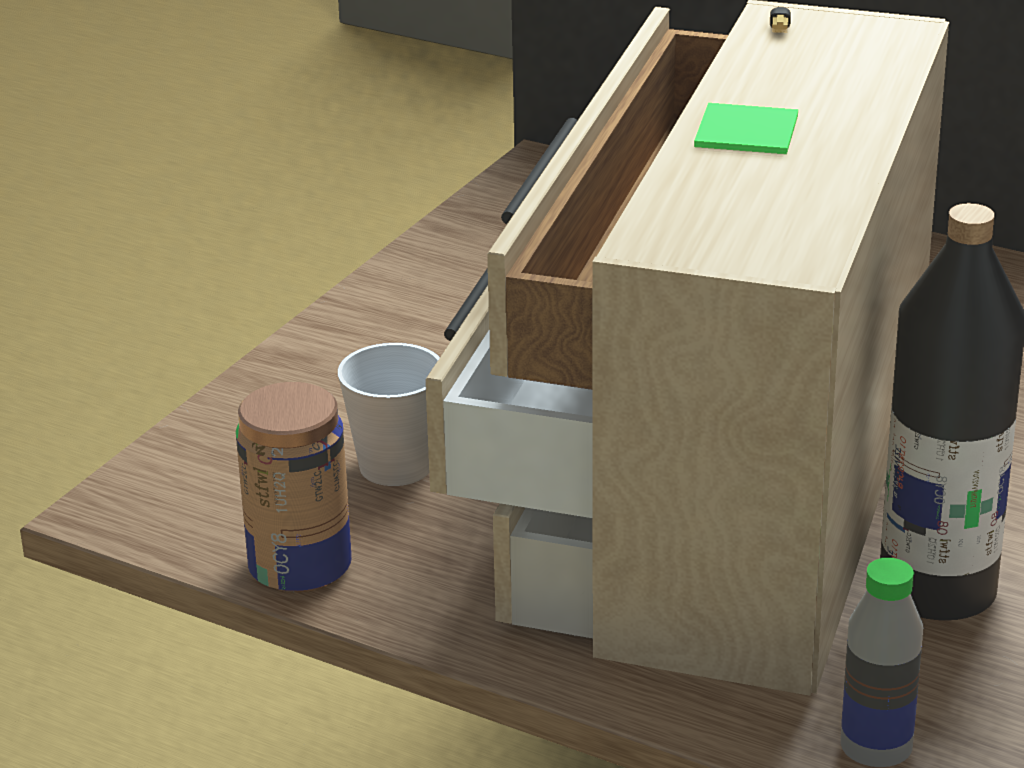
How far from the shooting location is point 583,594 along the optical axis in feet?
5.55

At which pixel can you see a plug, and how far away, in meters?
(780, 19), 1.847 meters

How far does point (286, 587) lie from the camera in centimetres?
176.7

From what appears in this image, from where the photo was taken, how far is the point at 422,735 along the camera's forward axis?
8.701 feet

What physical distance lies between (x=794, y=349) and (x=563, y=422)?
18.3 centimetres

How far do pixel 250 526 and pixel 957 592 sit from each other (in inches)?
20.53

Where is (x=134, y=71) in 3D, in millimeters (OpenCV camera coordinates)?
(-680, -563, 4261)

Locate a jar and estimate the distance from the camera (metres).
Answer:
(293, 486), 1.720 metres

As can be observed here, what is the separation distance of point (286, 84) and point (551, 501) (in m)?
2.65

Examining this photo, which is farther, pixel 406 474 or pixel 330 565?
pixel 406 474

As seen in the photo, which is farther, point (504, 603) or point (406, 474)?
point (406, 474)

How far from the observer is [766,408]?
1.55 metres

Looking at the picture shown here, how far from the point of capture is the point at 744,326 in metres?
1.53

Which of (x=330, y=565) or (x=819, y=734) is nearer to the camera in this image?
(x=819, y=734)

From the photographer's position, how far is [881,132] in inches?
66.79

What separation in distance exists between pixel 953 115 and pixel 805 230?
67.2 cm

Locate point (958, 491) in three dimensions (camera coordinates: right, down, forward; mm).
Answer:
(316, 76, 1673)

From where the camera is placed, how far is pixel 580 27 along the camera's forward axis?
2351mm

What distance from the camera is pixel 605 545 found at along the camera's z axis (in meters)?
1.65
